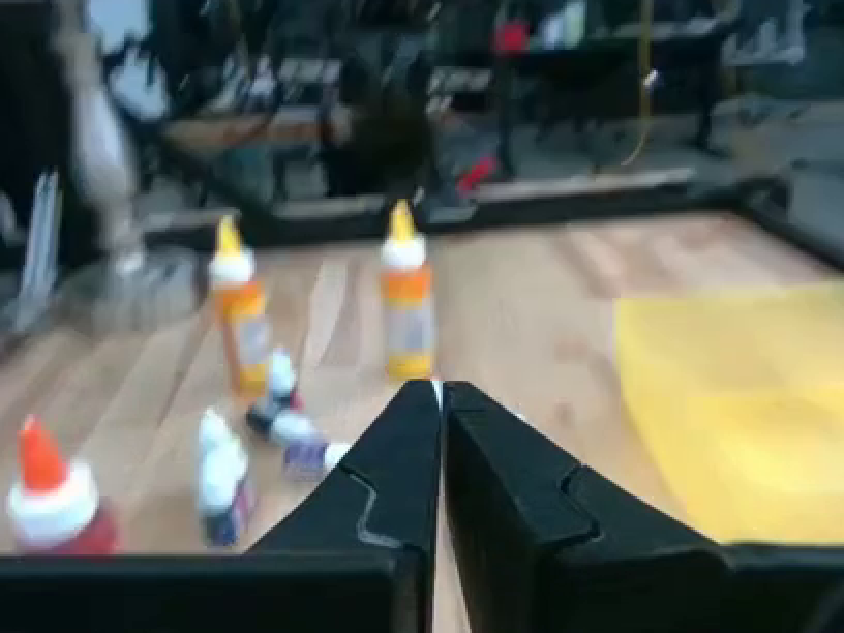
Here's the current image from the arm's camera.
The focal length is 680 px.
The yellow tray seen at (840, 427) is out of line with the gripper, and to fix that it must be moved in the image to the left.
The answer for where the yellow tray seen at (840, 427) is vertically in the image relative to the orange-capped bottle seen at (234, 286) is down.
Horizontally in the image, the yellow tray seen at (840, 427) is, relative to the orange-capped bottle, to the right.
